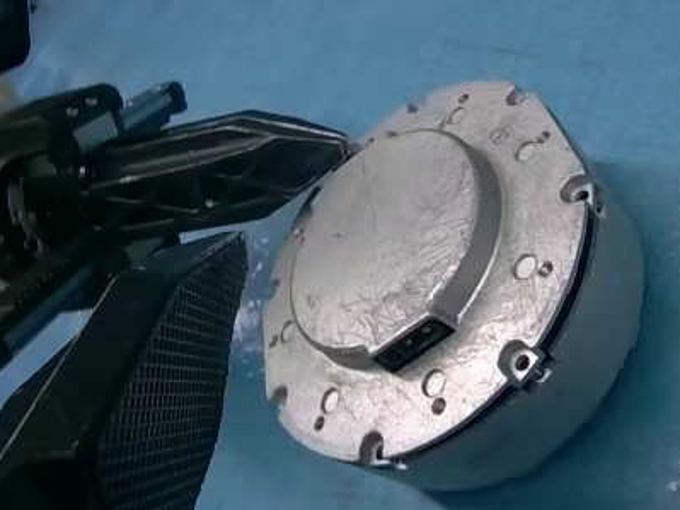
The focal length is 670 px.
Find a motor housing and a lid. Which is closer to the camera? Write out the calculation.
Motor housing: pixel (542, 367), depth ≈ 13.1 cm
Lid: pixel (399, 231), depth ≈ 15.5 cm
Depths: 13.1 < 15.5
Closer to the camera: motor housing
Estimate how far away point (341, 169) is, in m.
0.181
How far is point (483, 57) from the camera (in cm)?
26.2
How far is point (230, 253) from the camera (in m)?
0.098
